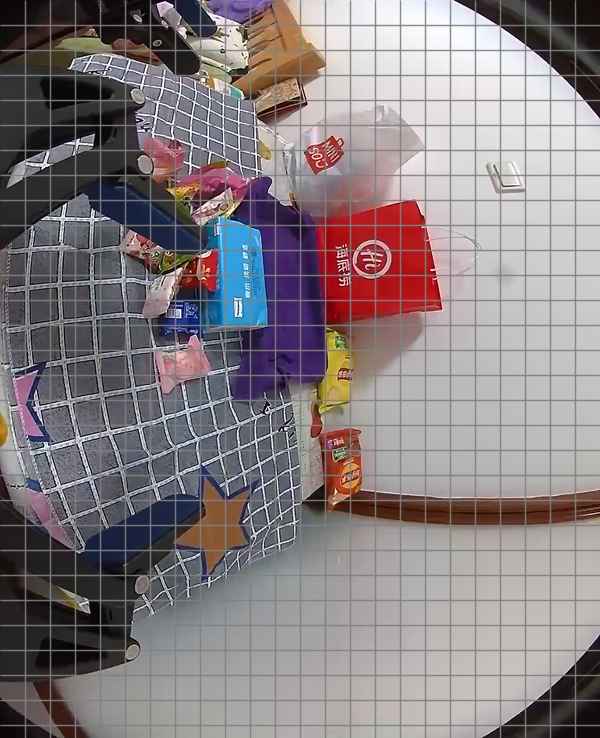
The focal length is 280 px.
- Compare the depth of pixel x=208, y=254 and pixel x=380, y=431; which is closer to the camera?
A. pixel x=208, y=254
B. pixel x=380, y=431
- A
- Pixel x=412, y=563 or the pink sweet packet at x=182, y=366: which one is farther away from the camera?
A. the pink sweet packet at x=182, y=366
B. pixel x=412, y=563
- B
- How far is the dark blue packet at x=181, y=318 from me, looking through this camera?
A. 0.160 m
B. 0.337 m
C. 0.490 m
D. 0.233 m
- B
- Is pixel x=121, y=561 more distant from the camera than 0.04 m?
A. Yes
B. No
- A
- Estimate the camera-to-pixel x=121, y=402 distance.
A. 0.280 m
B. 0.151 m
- A
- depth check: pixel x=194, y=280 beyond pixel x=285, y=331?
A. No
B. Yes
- A
